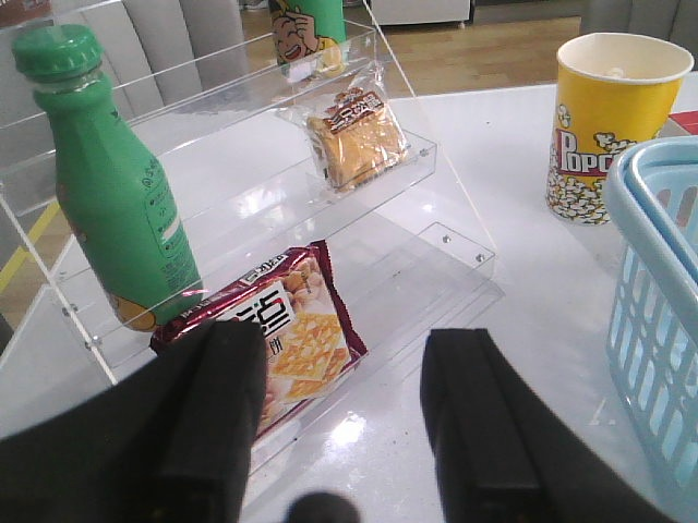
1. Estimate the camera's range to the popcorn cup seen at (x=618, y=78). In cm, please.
The camera's distance to the popcorn cup seen at (x=618, y=78) comes out to 48.1 cm.
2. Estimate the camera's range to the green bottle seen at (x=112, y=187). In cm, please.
The camera's distance to the green bottle seen at (x=112, y=187) comes out to 32.0 cm.
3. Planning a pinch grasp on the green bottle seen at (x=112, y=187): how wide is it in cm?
Edge to edge, the green bottle seen at (x=112, y=187) spans 6.0 cm.
